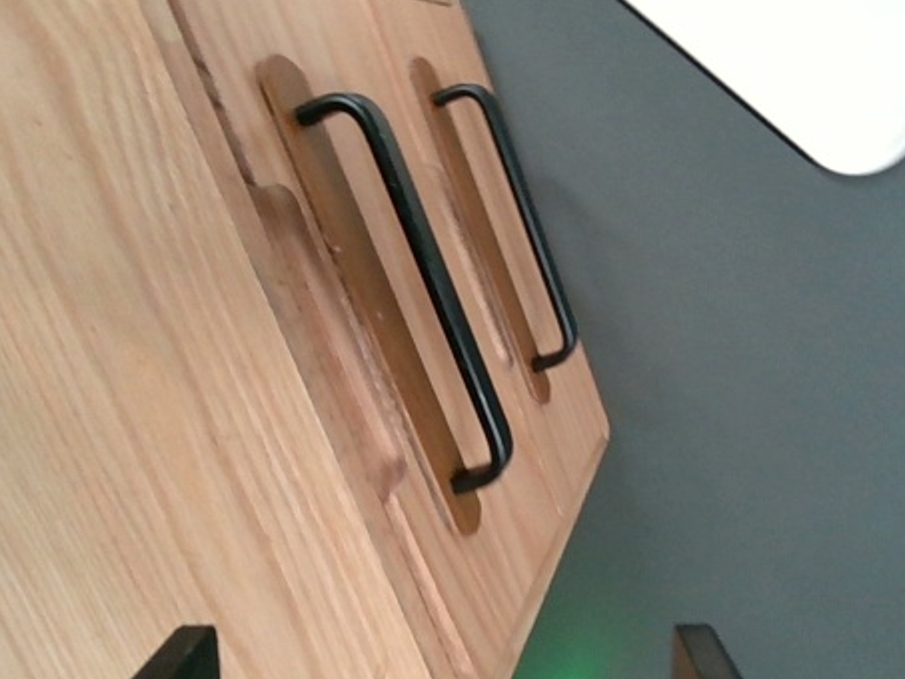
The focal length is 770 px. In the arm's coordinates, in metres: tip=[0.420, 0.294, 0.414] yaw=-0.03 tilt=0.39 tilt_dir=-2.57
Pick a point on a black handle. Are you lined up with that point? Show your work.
Black handle: pixel (372, 124)
Going straight down, the gripper lands at: (671, 247)
Gap right in the picture ≈ -0.083 m
Gap up in the picture ≈ 0.094 m
Picture right, in the arm's axes = (cos(yaw), sin(yaw)) = (cos(-0.03), sin(-0.03)) = (1.000, -0.030)
Picture up, in the arm's axes = (-sin(yaw), cos(yaw)) = (0.030, 1.000)
Move = gap right * picture right + gap up * picture up = -0.083 * (1.000, -0.030) + 0.094 * (0.030, 1.000) = (-0.080, 0.096) m
Goal = tip + move = (0.420, 0.294) + (-0.080, 0.096) = (0.340, 0.390) m
Distance to move = sqrt((-0.080)^2 + 0.096^2) = 0.125 m
Lined up (within 0.02 m)? 0.125 >= 0.02, so no
